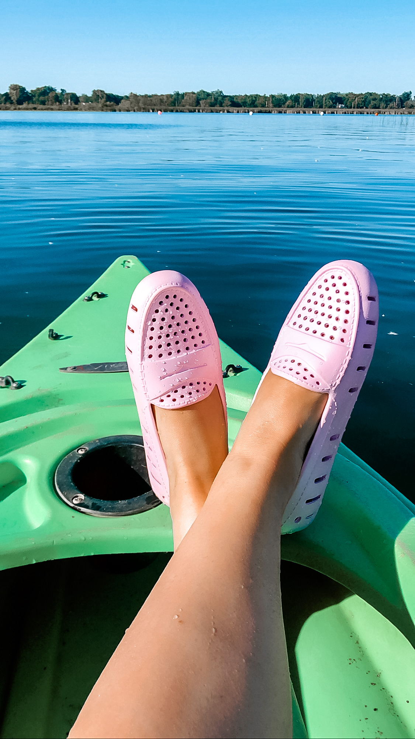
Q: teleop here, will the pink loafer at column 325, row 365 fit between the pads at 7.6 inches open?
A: Yep
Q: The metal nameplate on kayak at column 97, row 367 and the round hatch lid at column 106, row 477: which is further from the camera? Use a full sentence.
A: Of the two, the metal nameplate on kayak at column 97, row 367 and the round hatch lid at column 106, row 477, the farther is the metal nameplate on kayak.
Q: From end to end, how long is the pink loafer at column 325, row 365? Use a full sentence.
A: From one end to the other, the pink loafer at column 325, row 365 is roughly 10.6 inches.
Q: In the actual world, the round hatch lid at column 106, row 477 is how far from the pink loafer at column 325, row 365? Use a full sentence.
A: The 3D distance between the round hatch lid at column 106, row 477 and the pink loafer at column 325, row 365 comes to 11.1 inches.
